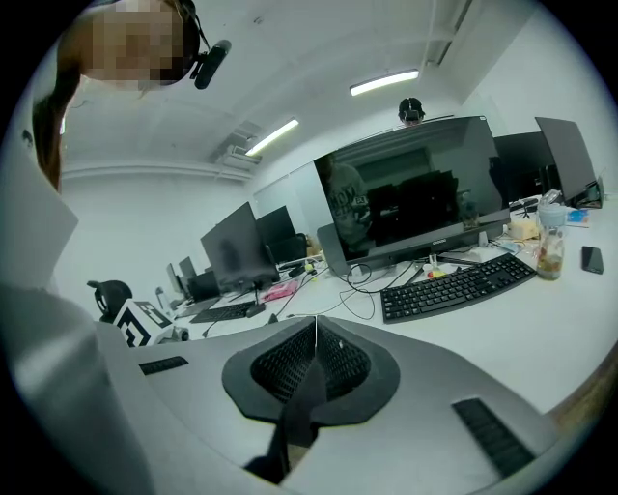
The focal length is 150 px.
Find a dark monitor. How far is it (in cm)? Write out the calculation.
Pixel: (275, 227)
Edge pixels: (270, 213), (281, 240)
Apparent size = √((281 − 270)² + (240 − 213)²) = 29 px
True size ≈ 21.2 cm
Distance from the camera = focal length × true size ÷ apparent size = 150 × 21.2 ÷ 29 = 109.7 cm
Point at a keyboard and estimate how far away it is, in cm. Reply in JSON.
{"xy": [445, 287], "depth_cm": 28.6}
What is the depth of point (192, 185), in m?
2.394
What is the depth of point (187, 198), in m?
2.291
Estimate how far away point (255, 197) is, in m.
3.514
